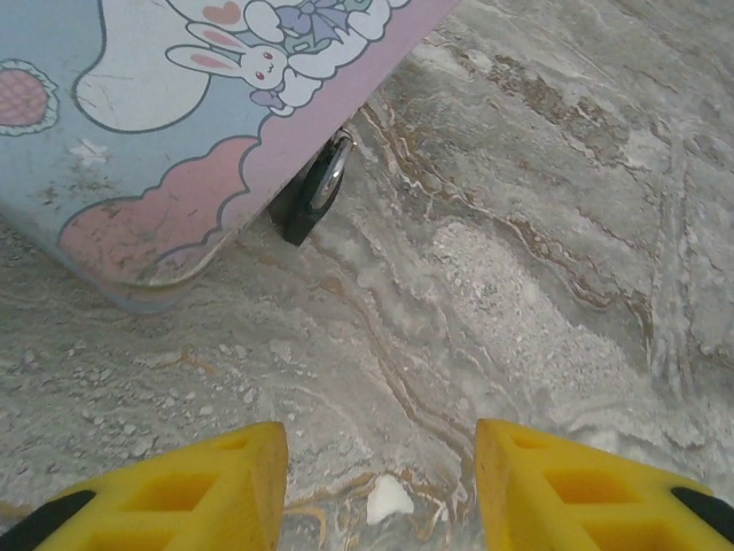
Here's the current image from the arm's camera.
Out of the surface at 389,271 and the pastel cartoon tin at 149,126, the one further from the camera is the surface at 389,271.
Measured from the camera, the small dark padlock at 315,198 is fifteen centimetres away.
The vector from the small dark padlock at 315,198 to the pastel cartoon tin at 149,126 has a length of six centimetres.
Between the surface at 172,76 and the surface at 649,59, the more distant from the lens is the surface at 649,59.
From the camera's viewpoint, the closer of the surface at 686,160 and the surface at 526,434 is the surface at 526,434.
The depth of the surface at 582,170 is twenty-eight centimetres.
